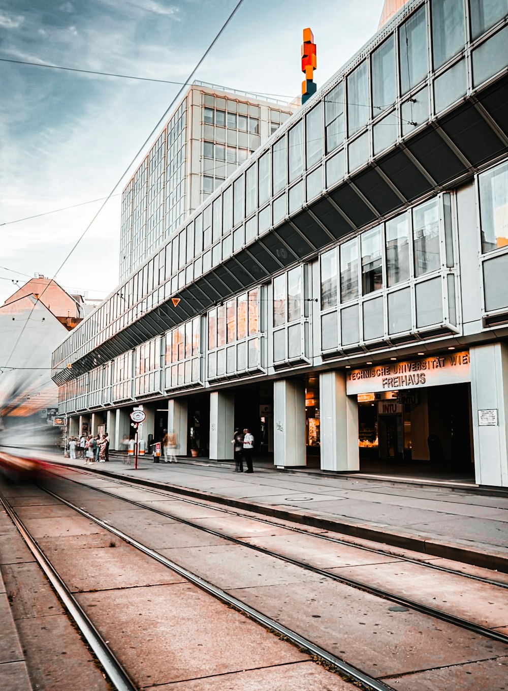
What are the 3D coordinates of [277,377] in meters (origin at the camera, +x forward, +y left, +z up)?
(24.86, -0.97, -1.31)

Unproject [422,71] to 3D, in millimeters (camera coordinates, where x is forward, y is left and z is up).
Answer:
(15547, -4308, 7005)

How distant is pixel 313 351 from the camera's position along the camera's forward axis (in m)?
21.9

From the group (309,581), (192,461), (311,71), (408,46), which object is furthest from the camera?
(192,461)

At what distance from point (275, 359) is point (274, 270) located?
3.72 m

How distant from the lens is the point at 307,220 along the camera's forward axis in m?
21.3

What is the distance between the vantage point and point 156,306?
3841 cm

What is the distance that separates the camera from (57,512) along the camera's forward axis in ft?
43.3

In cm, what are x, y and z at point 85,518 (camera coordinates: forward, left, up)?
(1223, 339, -348)

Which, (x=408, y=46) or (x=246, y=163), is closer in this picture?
(x=408, y=46)

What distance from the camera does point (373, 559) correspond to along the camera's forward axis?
837 cm

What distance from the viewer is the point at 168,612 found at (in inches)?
227

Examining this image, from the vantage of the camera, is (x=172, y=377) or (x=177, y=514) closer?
(x=177, y=514)

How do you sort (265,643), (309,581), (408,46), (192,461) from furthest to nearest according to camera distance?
(192,461), (408,46), (309,581), (265,643)

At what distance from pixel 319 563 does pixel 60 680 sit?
4476 mm

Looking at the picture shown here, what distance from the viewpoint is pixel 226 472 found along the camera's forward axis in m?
24.9

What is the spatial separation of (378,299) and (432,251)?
8.34 ft

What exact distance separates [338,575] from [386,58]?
14.9m

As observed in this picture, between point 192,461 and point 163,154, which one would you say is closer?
point 192,461

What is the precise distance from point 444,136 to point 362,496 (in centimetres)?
908

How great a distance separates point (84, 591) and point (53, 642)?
1630 mm

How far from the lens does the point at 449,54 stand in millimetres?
14633

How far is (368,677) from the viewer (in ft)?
13.9
